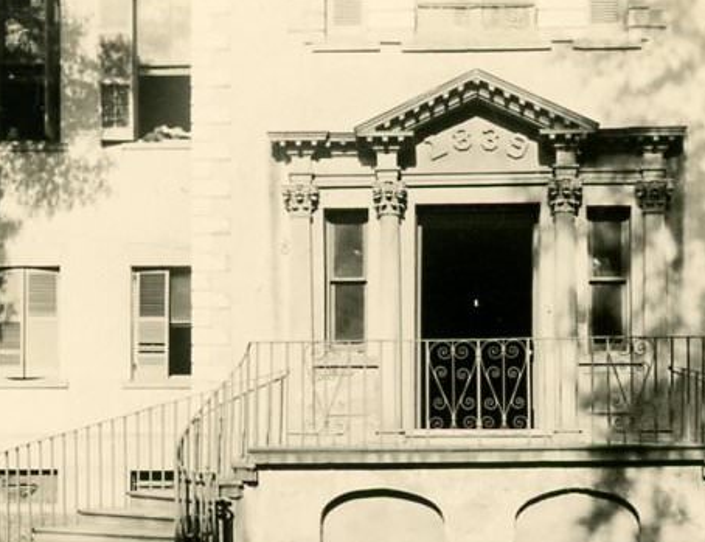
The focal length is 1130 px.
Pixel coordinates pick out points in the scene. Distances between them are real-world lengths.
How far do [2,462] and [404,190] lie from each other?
679cm

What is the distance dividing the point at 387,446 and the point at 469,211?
11.0 feet

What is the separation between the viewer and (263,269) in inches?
549

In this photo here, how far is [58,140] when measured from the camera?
1628 centimetres

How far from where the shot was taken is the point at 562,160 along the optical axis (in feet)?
43.7

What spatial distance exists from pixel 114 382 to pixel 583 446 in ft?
23.0

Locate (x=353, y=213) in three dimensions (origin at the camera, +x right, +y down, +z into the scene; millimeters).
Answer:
(15, -696, 13909)

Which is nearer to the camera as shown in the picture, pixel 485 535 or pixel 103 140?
pixel 485 535

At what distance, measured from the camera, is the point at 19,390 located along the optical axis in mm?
15995

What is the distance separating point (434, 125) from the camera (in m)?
13.6

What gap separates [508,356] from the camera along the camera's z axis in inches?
545

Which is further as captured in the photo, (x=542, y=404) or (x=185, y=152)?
(x=185, y=152)

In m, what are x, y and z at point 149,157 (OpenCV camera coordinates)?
(-2.79, -1.56, 16.09)

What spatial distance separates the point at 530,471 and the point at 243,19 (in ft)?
21.5

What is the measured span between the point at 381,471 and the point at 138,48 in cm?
757

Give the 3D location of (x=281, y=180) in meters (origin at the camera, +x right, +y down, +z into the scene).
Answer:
(-0.85, -1.09, 14.02)

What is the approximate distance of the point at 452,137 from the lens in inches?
535

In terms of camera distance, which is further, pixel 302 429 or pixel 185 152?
pixel 185 152

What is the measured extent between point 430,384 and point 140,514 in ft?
12.1

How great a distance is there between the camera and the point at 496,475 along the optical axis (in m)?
11.9

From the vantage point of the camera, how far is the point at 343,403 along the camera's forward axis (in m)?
13.4
